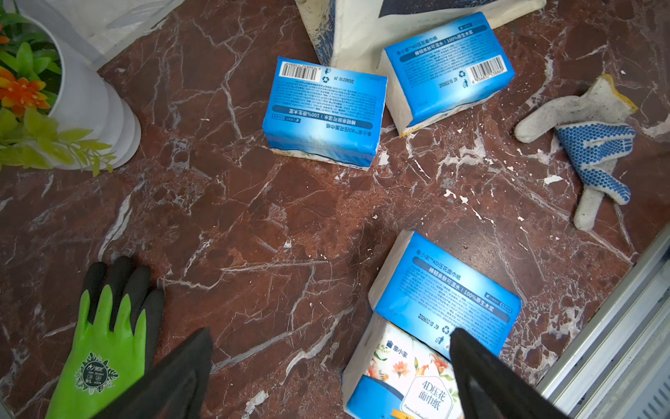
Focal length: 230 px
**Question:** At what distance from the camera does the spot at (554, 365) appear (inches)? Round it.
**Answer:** 12 in.

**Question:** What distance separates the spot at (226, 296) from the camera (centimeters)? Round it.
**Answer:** 30 cm.

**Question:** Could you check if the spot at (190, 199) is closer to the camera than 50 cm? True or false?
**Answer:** True.

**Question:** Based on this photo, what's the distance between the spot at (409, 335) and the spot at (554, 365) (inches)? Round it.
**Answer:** 9 in.

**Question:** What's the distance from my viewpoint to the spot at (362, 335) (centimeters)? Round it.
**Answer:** 30 cm.

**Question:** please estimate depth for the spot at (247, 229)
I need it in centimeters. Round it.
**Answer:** 32 cm.

